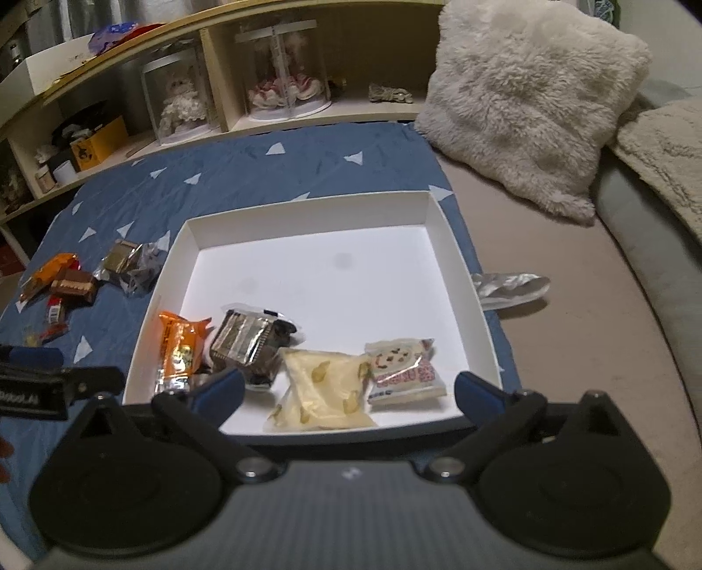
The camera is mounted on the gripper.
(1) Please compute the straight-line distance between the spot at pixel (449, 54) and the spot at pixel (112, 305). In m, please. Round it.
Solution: 0.65 m
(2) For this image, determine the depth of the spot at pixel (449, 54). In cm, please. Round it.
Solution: 41 cm
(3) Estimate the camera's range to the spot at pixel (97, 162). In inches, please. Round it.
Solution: 25 in
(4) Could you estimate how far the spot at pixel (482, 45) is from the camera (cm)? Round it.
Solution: 36 cm
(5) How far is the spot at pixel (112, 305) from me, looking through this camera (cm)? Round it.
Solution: 36 cm
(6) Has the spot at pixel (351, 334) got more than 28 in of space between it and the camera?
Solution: no
